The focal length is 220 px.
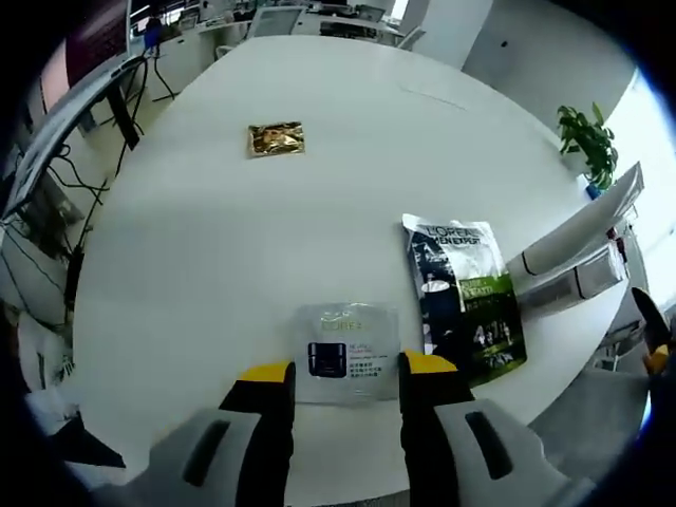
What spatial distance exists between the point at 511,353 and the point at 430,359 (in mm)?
142

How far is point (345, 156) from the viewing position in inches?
8.80

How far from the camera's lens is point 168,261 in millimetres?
146

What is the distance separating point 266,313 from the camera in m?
0.145

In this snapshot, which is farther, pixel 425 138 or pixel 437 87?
pixel 437 87

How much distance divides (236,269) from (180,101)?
14.62 inches

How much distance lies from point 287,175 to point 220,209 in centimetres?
7.1

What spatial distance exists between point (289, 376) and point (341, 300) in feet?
0.256

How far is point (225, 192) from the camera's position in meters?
0.182

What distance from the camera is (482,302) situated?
0.545 feet

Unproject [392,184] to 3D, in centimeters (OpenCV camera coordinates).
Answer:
(5.1, -7.0, 21.6)

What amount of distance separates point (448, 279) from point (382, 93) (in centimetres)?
34.5

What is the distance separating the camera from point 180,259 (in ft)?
0.488

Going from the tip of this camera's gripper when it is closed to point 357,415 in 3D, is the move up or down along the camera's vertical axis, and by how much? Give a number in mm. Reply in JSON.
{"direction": "down", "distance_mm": 61}

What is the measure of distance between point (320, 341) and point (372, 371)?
32 millimetres

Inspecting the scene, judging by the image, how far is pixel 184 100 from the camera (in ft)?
0.832

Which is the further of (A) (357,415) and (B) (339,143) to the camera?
(B) (339,143)

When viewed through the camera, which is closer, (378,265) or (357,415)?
(357,415)

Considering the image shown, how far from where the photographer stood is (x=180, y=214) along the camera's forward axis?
6.48 inches

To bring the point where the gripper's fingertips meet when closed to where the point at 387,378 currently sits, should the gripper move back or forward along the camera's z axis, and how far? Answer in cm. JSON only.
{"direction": "back", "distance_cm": 2.2}

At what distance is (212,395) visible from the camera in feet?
0.369

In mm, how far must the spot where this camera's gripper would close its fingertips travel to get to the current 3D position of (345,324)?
12

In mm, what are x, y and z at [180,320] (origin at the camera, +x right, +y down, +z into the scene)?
(-121, 50, 130)

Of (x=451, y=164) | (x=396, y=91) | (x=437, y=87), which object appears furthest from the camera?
(x=437, y=87)

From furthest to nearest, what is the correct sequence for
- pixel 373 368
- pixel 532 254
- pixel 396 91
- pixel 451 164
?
1. pixel 396 91
2. pixel 451 164
3. pixel 532 254
4. pixel 373 368

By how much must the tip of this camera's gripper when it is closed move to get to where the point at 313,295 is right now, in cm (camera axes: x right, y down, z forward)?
(-1.8, -2.1, 3.2)

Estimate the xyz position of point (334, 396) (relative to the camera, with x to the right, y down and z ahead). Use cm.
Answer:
(-0.4, 7.8, 10.4)
